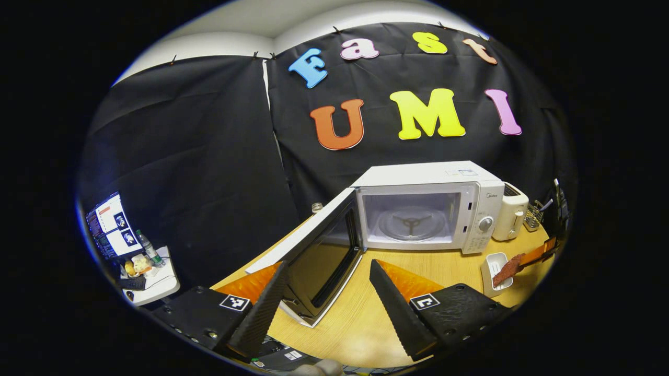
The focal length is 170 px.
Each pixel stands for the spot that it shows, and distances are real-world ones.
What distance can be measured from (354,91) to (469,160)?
2.229ft

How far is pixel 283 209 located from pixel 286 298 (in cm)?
82.8

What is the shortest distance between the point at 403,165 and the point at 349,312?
0.541 meters

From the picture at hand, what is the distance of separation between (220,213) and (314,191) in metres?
0.560

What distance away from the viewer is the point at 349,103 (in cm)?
73.0

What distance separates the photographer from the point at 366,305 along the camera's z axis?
0.907 feet

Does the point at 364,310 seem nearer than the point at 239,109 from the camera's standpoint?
Yes

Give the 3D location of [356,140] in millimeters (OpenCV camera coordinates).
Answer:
(118, -281, 785)

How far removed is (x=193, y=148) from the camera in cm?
59.3

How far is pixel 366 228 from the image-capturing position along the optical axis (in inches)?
17.92

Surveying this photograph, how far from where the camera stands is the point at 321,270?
29.3 centimetres

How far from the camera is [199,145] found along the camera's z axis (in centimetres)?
61.7

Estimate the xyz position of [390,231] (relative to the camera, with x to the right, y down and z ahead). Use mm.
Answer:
(180, 144, 487)

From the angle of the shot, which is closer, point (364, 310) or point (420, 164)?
point (364, 310)

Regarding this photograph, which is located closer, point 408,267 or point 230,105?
point 408,267

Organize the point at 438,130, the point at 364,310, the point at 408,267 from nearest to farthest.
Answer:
the point at 364,310 < the point at 408,267 < the point at 438,130

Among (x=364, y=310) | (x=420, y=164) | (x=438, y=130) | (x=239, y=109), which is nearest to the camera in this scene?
(x=364, y=310)

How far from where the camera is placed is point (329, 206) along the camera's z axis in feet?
1.097

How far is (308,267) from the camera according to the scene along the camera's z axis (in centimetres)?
24.9

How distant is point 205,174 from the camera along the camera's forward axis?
665mm

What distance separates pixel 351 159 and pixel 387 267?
753 mm

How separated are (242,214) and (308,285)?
732mm

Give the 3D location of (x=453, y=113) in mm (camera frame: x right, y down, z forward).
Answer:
(559, -409, 540)
